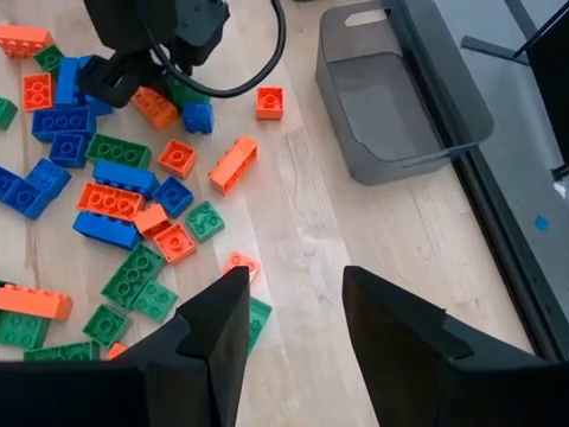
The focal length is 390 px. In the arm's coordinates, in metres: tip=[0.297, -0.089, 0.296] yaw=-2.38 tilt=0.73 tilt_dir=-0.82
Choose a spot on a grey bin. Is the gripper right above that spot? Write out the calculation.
Grey bin: pixel (407, 108)
Going straight down, the gripper lands at: (270, 339)
Gap right in the picture ~ 0.174 m
Gap up in the picture ~ 0.280 m
Picture right, in the arm's axes = (cos(yaw), sin(yaw)) = (cos(-2.38), sin(-2.38)) = (-0.724, -0.690)
Picture up, in the arm's axes = (-sin(yaw), cos(yaw)) = (0.690, -0.724)
Move = gap right * picture right + gap up * picture up = 0.174 * (-0.724, -0.690) + 0.280 * (0.690, -0.724) = (0.067, -0.323) m
New position = tip + move = (0.297, -0.089) + (0.067, -0.323) = (0.364, -0.412) m
Distance to move = sqrt(0.067**2 + (-0.323)**2) = 0.330 m
Lined up (within 0.02 m)? 0.330 >= 0.02, so no
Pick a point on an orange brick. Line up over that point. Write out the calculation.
Orange brick: pixel (32, 301)
Going straight down, the gripper lands at: (270, 339)
Gap right in the picture ~ -0.231 m
Gap up in the picture ~ 0.031 m
Picture right, in the arm's axes = (cos(yaw), sin(yaw)) = (cos(-2.38), sin(-2.38)) = (-0.724, -0.690)
Picture up, in the arm's axes = (-sin(yaw), cos(yaw)) = (0.690, -0.724)
Move = gap right * picture right + gap up * picture up = -0.231 * (-0.724, -0.690) + 0.031 * (0.690, -0.724) = (0.189, 0.137) m
New position = tip + move = (0.297, -0.089) + (0.189, 0.137) = (0.486, 0.048) m
Distance to move = sqrt(0.189**2 + 0.137**2) = 0.233 m
Lined up to begin with (within 0.02 m)? 0.233 >= 0.02, so no
